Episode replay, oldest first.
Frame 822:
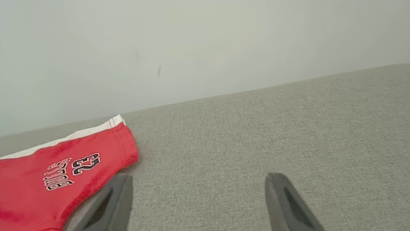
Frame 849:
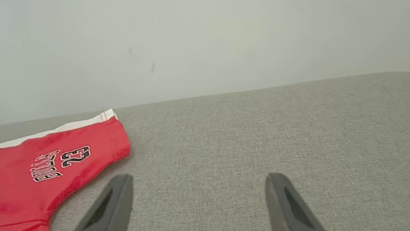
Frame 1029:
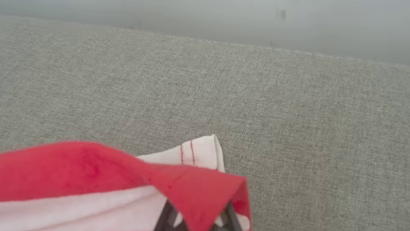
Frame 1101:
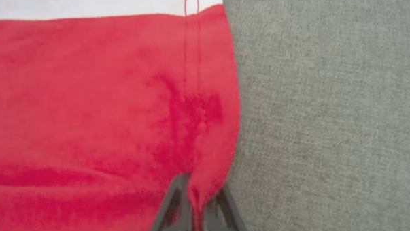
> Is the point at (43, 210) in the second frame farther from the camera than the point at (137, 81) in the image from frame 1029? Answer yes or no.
yes
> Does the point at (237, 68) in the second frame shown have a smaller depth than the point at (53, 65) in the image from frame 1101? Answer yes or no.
no
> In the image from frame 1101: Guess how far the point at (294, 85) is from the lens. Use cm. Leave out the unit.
12.7
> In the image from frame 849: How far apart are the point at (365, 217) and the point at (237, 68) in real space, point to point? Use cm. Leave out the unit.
40.5
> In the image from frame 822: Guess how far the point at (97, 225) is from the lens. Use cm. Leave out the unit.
8.3
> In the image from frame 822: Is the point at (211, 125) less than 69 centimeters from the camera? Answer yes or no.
yes
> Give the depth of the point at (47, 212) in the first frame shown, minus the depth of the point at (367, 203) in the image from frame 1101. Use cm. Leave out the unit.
18.8
